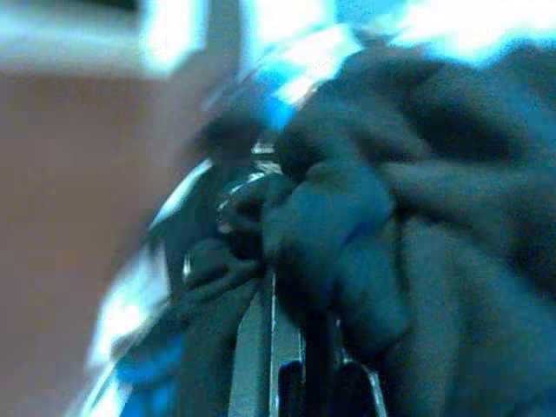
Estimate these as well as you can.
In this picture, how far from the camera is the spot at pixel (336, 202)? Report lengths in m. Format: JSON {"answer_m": 0.069}
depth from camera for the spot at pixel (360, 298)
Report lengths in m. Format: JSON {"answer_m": 0.065}
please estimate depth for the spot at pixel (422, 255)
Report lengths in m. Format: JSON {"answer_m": 0.070}
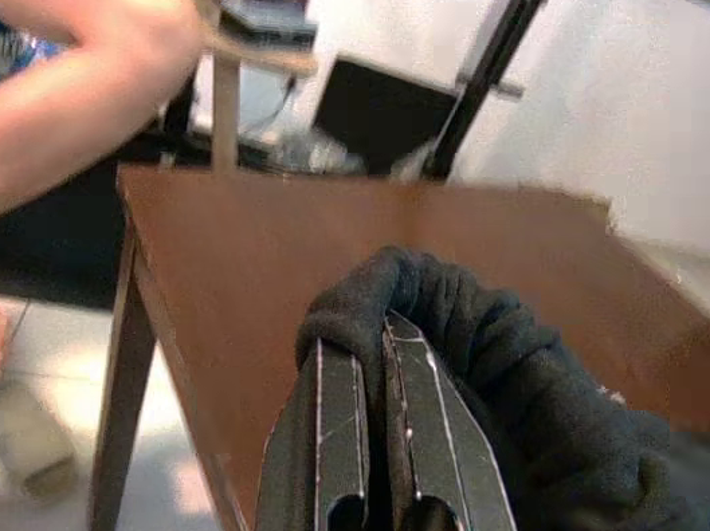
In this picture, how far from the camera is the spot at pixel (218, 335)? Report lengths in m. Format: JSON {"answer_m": 0.361}
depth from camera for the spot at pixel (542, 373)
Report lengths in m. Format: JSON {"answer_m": 0.116}
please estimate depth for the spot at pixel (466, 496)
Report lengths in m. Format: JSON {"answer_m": 0.066}
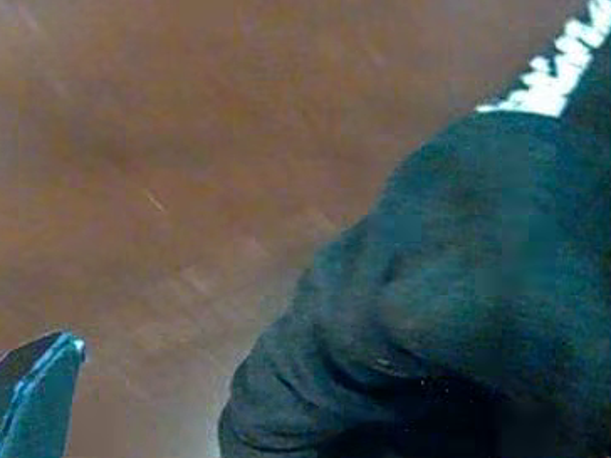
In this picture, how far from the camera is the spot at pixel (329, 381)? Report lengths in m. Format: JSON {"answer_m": 0.115}
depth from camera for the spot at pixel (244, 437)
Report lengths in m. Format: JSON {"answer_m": 0.137}
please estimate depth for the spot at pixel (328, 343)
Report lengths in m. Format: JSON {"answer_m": 0.104}
